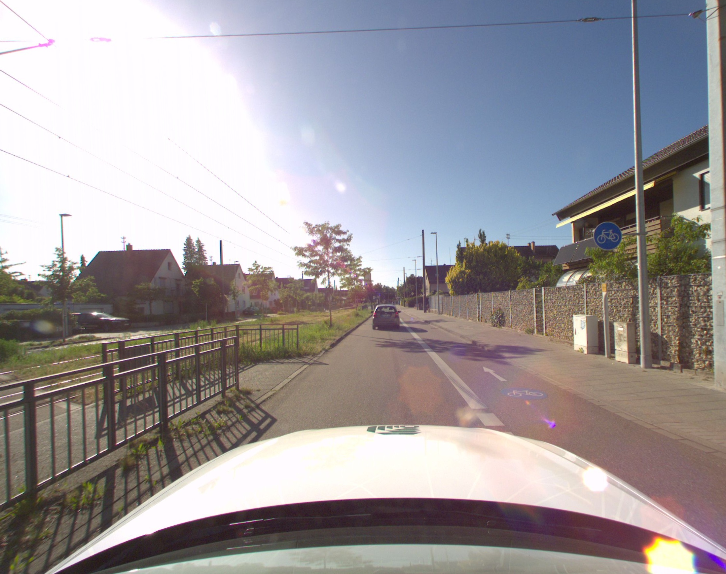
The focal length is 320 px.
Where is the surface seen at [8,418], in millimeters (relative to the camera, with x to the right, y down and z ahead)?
(-2520, 936, 2474)

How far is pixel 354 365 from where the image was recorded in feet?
27.3

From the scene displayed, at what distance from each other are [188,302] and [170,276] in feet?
14.0

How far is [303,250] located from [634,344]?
14.6 m

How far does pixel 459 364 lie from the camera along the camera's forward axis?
8.03 metres

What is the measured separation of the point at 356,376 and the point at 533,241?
60.1 meters

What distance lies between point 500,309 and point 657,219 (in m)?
7.11

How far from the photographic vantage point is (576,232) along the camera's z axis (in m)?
17.3

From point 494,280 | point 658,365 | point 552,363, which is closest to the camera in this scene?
point 658,365

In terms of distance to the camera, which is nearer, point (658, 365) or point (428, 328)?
point (658, 365)

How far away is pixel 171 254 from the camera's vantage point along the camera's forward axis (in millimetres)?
44723

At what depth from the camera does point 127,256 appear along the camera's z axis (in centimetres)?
4363

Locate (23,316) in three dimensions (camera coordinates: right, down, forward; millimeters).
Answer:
(-23206, 2101, 24086)

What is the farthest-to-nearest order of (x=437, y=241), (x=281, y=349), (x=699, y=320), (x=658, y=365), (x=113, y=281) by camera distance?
(x=113, y=281) > (x=437, y=241) > (x=281, y=349) > (x=658, y=365) > (x=699, y=320)

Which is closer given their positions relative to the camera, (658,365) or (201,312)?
(658,365)

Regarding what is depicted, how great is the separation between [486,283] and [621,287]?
22.8 metres

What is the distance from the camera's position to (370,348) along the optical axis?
1139cm

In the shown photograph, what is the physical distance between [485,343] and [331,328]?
891cm

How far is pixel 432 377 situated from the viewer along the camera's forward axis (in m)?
6.66

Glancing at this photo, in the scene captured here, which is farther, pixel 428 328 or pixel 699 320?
pixel 428 328

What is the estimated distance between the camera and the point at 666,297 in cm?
628

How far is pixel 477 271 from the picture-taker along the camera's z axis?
30253 millimetres

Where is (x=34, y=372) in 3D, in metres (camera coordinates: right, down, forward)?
(-8.76, 2.30, 9.29)
